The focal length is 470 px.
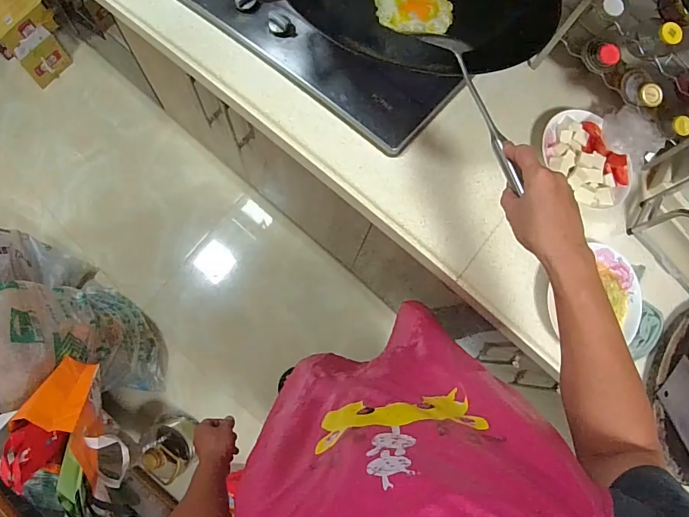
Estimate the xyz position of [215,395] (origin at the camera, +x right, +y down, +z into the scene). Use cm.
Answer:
(-42.2, 44.5, 143.3)

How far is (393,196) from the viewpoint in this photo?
724 millimetres

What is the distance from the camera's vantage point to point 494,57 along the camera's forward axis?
27.73 inches

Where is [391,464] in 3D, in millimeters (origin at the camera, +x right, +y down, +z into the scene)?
(31, 141, 295)

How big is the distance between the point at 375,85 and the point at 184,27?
388 mm

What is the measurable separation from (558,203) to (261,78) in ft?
1.791

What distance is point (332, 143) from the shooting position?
73.6 centimetres

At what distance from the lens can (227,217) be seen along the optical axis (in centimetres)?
158.2

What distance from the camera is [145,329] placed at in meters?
1.349

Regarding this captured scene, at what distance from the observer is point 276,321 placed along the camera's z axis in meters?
1.504

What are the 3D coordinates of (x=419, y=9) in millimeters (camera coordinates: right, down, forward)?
(124, -427, 710)

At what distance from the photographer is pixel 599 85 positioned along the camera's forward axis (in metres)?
0.798

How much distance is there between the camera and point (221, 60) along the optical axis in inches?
30.10

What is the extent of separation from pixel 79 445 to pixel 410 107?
0.889m

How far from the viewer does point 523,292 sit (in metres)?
0.712
